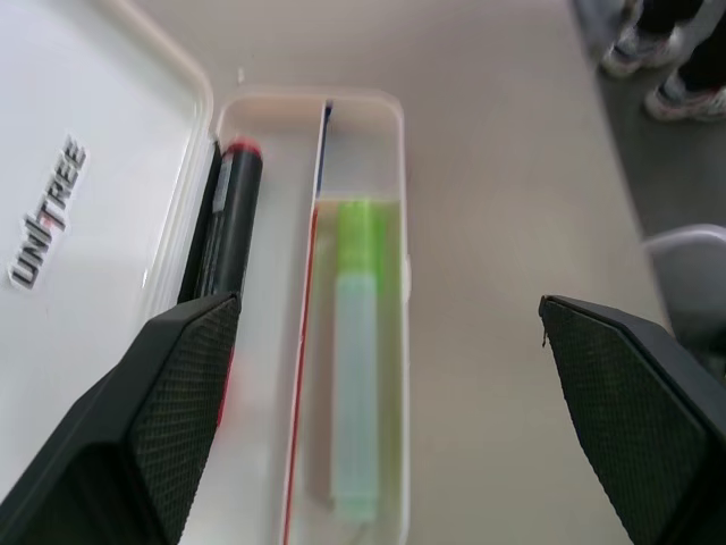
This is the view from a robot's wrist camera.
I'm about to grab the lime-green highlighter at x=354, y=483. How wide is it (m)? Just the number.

0.017

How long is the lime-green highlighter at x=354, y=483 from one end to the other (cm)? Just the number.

13.2

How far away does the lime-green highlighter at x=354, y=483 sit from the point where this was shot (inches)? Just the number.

6.4

